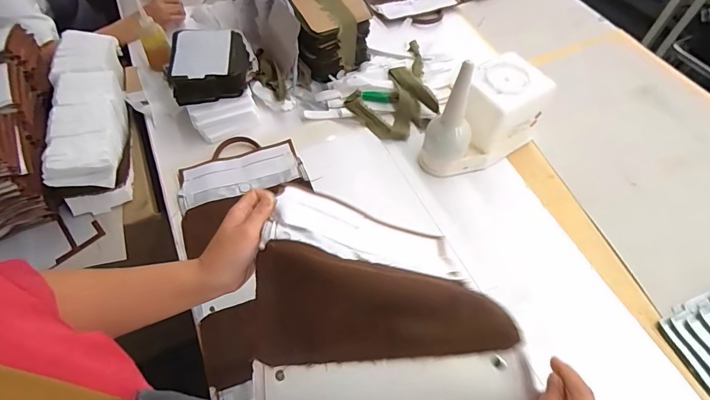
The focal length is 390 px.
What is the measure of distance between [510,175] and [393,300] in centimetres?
54.2

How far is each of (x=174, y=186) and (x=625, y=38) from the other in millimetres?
1229

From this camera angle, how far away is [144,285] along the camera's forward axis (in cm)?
38.3

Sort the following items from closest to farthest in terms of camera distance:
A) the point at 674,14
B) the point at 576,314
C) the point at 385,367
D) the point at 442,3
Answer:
the point at 385,367, the point at 576,314, the point at 442,3, the point at 674,14

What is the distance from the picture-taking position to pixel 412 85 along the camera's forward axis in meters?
0.911

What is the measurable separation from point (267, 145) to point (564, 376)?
2.318 feet

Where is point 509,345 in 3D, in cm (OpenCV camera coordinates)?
(14.0, 13.2, 35.6)

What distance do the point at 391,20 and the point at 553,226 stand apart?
0.753 meters

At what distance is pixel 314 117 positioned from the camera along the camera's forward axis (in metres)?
0.909

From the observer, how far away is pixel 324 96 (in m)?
0.934

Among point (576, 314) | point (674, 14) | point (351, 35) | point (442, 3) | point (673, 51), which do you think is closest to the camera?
point (576, 314)

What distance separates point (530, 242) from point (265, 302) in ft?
1.861

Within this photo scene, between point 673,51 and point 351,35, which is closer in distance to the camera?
point 351,35

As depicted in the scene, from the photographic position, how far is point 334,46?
867 millimetres

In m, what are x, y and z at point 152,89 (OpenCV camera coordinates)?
(-0.478, -0.262, 0.929)

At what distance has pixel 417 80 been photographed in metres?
0.912

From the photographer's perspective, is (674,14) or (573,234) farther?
(674,14)

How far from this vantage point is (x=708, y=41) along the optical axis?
1551 millimetres

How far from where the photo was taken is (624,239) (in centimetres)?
76.9

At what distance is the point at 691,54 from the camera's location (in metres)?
1.657

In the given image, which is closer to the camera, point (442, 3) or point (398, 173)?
point (398, 173)

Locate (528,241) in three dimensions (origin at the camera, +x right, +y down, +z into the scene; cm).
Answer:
(33.3, 8.0, 75.3)

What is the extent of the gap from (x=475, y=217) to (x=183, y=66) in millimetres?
654
